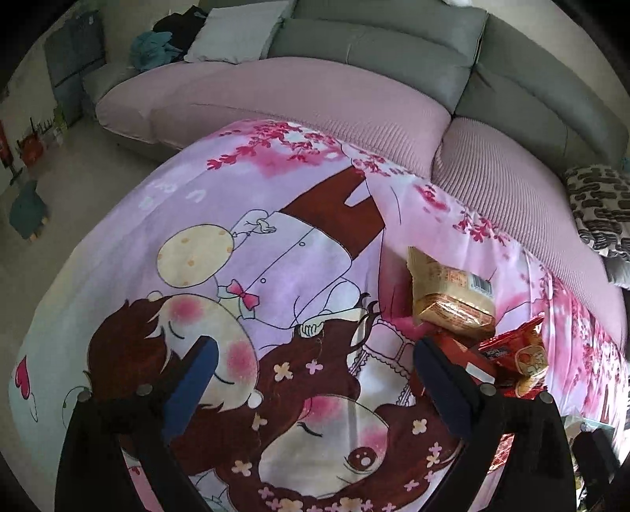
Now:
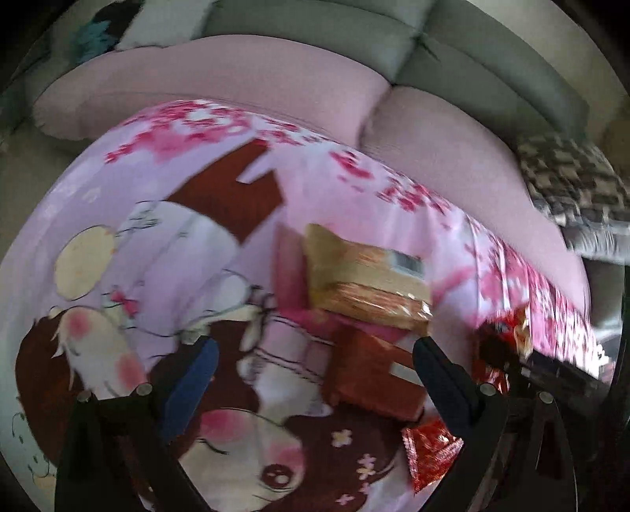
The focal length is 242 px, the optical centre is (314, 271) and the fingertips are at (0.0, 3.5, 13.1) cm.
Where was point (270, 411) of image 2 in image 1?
[367, 399]
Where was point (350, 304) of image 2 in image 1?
[440, 313]
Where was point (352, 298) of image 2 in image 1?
[443, 308]
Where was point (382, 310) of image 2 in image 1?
[463, 319]
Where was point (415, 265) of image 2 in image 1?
[486, 286]
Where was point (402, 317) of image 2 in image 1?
[475, 326]
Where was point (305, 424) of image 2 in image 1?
[393, 412]
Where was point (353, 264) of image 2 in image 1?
[445, 281]
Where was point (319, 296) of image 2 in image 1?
[418, 305]
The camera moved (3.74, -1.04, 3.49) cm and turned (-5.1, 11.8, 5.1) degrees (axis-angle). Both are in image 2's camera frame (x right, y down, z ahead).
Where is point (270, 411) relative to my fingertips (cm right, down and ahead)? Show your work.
In image 1: (367, 399)
Lens distortion: too large to triangulate
Depth by eye: about 12.1 cm
Right of the camera: about -2.5 cm
Down from the camera: about 8.1 cm
Offset = (right, down, depth) - fingertips = (-2.5, 8.1, 12.1) - (0.0, 3.5, 13.1) = (-2.5, 4.6, -1.0) cm
Between the fingers? no
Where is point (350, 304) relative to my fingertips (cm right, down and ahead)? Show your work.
In image 1: (440, 313)
Lens distortion: too large to triangulate
Depth by eye: about 13.5 cm
Right of the camera = (x - centre x) * depth / focal length = (350 - 314) * 13.5 / 242 = 2.0 cm
Down from the camera = (y - centre y) * depth / focal length = (304 - 271) * 13.5 / 242 = 1.8 cm
Offset = (right, down, depth) - fingertips = (2.0, 1.8, 13.5) - (0.0, 3.5, 13.1) = (2.0, -1.7, 0.4) cm
Between the fingers? maybe
